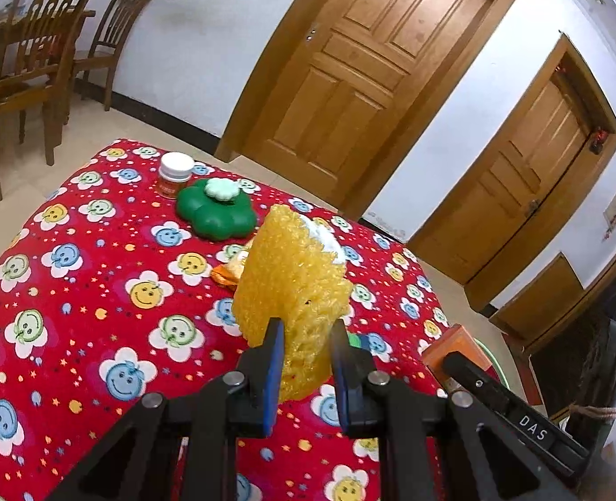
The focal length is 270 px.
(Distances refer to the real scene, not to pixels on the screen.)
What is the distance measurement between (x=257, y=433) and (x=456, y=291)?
2.268 metres

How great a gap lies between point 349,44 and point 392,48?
0.819ft

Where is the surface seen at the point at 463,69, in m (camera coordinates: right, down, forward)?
(0.819, -0.965, 1.043)

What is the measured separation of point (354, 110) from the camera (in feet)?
4.883

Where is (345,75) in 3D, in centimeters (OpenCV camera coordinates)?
(22.1, -104.2, 137.6)

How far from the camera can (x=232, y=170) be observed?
156.5 cm

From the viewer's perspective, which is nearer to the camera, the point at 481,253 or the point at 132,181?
the point at 132,181

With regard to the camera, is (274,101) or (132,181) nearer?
(132,181)

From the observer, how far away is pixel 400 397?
66 millimetres

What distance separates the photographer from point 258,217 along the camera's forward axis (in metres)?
0.339

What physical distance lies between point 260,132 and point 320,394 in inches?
67.94

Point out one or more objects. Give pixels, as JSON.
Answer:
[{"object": "table", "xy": [68, 317]}]

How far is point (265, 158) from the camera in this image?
1.739 meters

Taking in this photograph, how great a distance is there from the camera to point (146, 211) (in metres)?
0.250

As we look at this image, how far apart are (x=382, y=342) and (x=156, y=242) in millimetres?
258

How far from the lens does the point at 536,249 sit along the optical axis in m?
1.531

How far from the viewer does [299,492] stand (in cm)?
13.1

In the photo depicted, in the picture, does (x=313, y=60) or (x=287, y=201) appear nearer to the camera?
(x=287, y=201)
